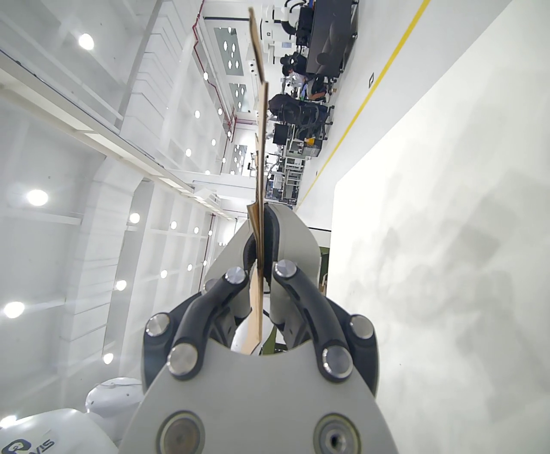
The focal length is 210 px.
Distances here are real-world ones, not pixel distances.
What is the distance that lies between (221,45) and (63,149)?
16.831 feet

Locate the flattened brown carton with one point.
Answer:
(258, 172)

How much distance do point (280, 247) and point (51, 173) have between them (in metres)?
4.704

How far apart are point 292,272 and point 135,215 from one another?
227.37 inches

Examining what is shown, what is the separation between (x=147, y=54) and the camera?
4035mm

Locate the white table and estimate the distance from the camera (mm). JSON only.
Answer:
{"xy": [451, 215], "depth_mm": 239}

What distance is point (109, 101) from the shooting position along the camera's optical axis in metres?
3.524

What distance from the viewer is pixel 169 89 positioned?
183.09 inches

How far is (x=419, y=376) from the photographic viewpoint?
25.0 cm

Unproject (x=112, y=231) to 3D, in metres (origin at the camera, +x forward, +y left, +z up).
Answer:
(4.106, 3.291, -0.332)

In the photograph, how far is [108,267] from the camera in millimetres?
4075

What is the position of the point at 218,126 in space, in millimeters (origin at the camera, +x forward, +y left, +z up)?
(6975, 1830, 3086)

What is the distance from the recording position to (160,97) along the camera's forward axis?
14.648ft

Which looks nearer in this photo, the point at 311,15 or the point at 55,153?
the point at 311,15

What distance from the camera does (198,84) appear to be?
18.791 ft

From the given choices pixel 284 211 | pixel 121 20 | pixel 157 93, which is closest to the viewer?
pixel 284 211

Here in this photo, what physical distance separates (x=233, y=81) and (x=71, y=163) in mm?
5257

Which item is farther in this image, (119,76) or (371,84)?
(119,76)

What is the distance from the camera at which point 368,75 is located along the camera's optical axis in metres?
2.169
